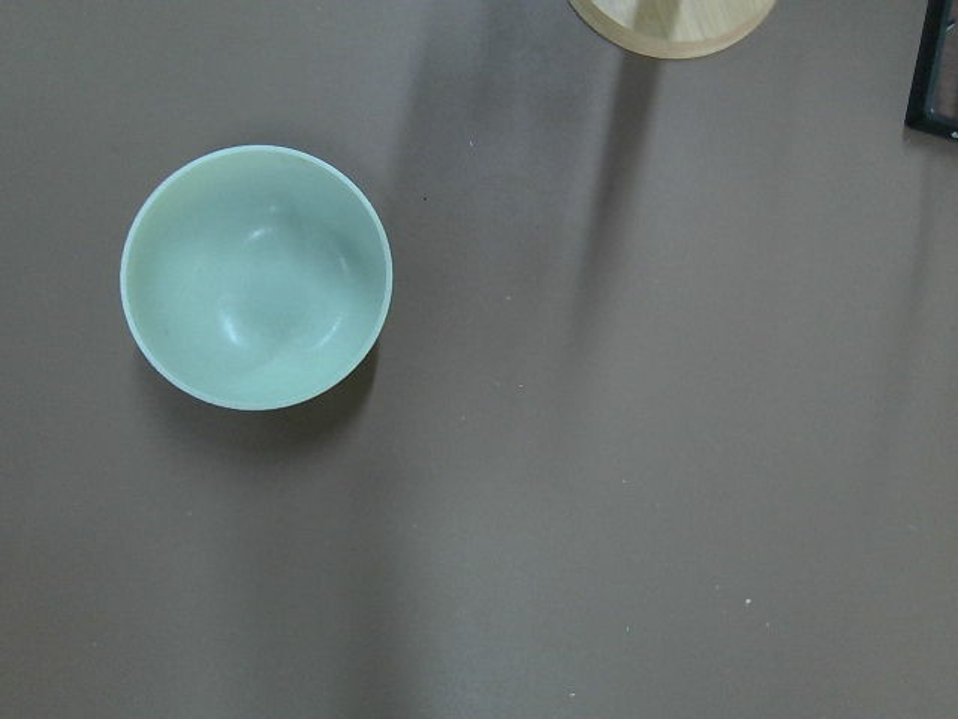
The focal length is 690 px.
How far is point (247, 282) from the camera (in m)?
0.398
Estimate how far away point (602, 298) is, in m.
0.413
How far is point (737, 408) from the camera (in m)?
0.412
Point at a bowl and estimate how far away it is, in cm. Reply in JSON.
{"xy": [258, 262], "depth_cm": 39.9}
